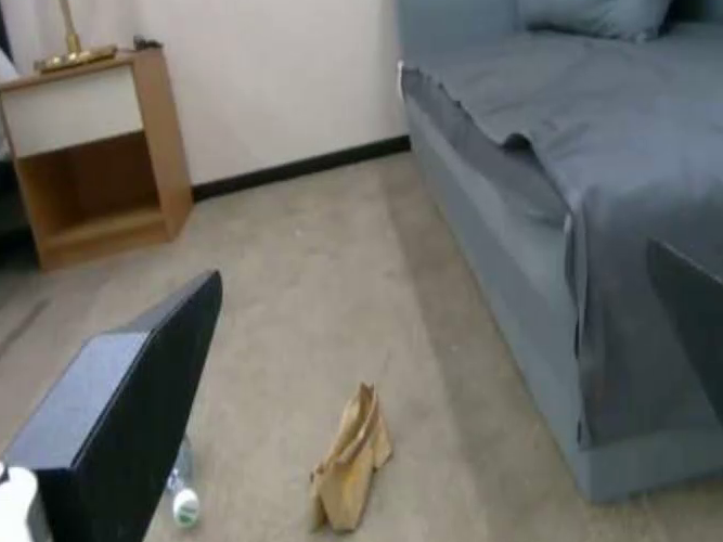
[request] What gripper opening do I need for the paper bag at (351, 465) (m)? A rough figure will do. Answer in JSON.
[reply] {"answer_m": 0.07}
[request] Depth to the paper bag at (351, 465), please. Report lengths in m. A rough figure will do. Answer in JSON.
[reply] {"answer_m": 0.71}
